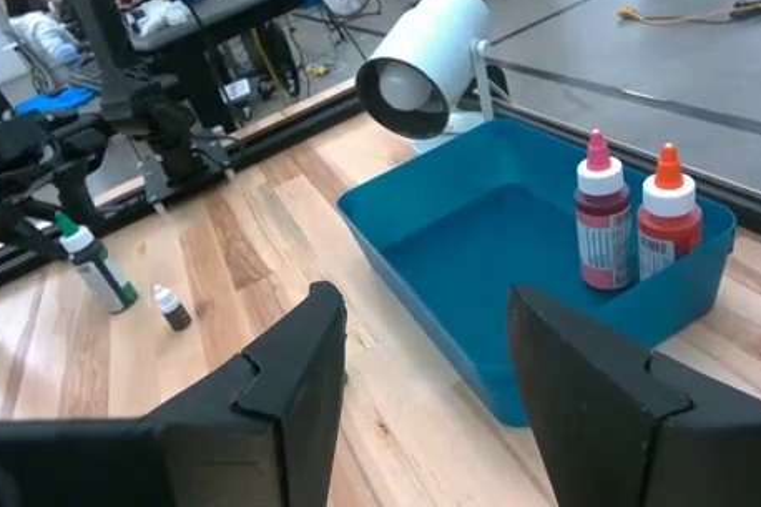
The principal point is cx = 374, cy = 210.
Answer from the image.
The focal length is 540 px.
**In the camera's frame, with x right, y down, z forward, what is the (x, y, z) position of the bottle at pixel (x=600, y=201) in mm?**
(146, -6, 352)

